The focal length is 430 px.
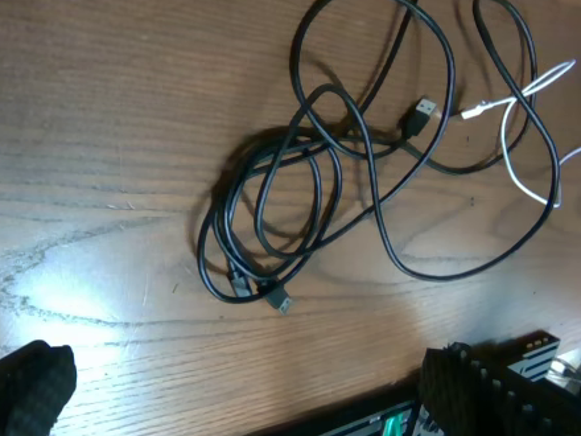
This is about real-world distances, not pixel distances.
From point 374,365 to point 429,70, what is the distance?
0.27 m

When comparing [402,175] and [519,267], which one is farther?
[519,267]

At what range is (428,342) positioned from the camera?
0.47 m

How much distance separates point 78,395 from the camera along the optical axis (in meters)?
0.26

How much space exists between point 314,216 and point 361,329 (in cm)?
13.9

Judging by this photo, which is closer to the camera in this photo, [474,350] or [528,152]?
[528,152]

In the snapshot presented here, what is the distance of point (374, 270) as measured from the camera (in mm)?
379

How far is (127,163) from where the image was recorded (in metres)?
0.23

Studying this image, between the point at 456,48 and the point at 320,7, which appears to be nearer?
the point at 320,7

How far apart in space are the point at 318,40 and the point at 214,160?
0.10m

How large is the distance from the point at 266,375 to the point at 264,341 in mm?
35

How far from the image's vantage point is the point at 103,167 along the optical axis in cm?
22.2

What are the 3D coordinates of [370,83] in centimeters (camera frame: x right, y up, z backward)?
(5.5, 9.4, -30.7)

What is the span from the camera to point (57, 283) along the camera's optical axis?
0.746 feet

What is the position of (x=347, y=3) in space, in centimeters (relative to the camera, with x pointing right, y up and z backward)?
(3.6, 13.6, -27.5)

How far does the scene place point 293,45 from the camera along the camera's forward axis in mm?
261

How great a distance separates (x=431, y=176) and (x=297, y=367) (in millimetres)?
199

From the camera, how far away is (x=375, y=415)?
428mm

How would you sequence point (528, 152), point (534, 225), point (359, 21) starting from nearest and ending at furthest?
1. point (359, 21)
2. point (528, 152)
3. point (534, 225)

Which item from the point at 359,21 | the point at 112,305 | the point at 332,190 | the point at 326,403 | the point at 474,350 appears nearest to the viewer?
the point at 112,305

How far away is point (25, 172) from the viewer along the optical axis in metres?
0.20

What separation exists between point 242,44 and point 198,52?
0.03 metres

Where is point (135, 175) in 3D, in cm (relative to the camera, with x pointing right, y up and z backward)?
(-8.7, 2.4, -23.3)
